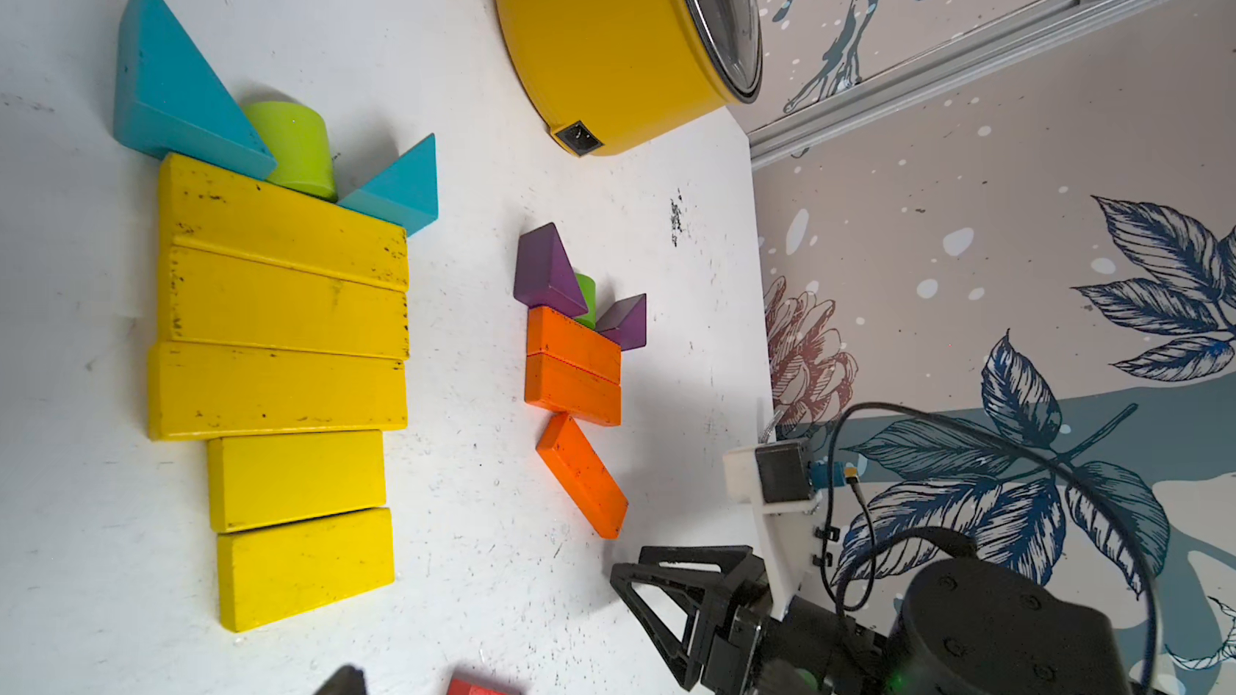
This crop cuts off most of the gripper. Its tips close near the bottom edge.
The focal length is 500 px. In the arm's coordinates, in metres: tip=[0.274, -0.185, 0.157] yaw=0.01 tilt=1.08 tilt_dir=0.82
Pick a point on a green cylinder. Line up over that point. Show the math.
Green cylinder: pixel (292, 148)
Where the gripper would land: (269, 616)
Gap right in the picture: about -0.014 m (as if seen from straight overhead; perspective puts the point's pixel right of the landing spot)
Gap up in the picture: about 0.164 m
Picture right, in the arm's axes = (cos(yaw), sin(yaw)) = (cos(0.01), sin(0.01)) = (1.000, 0.010)
Picture up, in the arm's axes = (-sin(yaw), cos(yaw)) = (-0.010, 1.000)
Move = gap right * picture right + gap up * picture up = -0.014 * (1.000, 0.010) + 0.164 * (-0.010, 1.000) = (-0.016, 0.164) m
Target = tip + move = (0.274, -0.185) + (-0.016, 0.164) = (0.258, -0.021) m
Length of the move = sqrt((-0.016)^2 + 0.164^2) = 0.165 m
Lined up before moving (within 0.02 m)? 0.165 >= 0.02, so no
